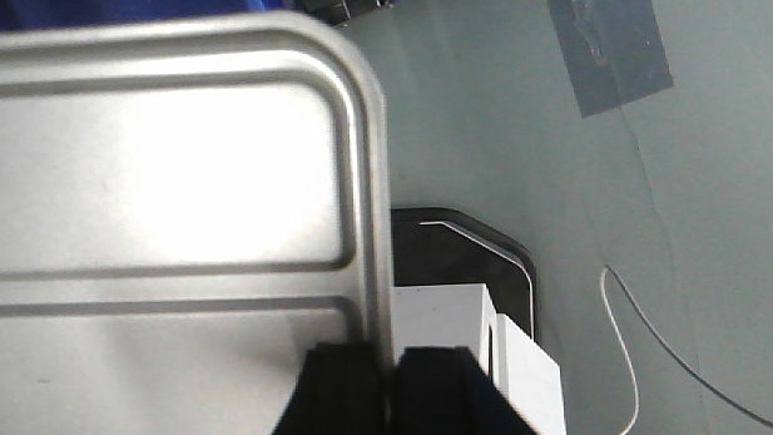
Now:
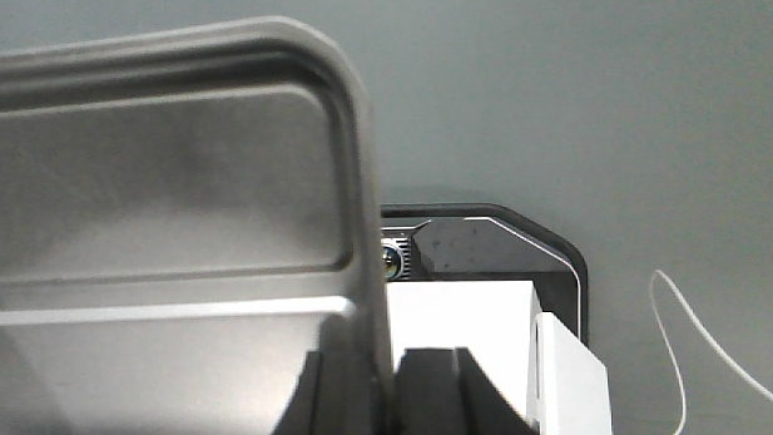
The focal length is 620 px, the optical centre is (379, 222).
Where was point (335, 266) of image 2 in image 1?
moved
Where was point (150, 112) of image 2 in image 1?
moved
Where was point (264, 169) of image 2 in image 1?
moved
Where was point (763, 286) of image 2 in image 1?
[705, 284]
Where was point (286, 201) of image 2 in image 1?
moved
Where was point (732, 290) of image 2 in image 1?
[676, 288]
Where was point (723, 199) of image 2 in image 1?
[666, 201]
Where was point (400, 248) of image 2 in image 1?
hidden
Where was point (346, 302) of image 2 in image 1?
moved
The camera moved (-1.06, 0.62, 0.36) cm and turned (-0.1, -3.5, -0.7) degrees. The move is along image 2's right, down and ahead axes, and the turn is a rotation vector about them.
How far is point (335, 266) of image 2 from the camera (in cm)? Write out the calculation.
Match in image 1: it moved, so can't triangulate
Depth ≈ 14.9 cm
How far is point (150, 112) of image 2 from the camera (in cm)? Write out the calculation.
Match in image 1: it moved, so can't triangulate
Depth ≈ 13.5 cm
